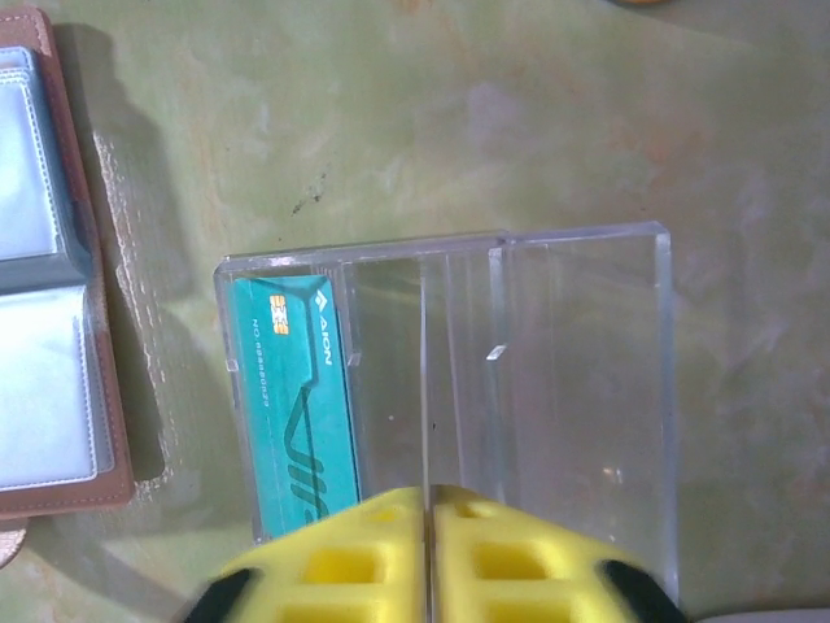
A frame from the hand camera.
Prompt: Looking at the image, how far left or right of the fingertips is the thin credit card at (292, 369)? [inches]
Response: 1.4 inches left.

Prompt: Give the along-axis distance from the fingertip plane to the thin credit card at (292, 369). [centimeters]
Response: 5.0 centimeters.

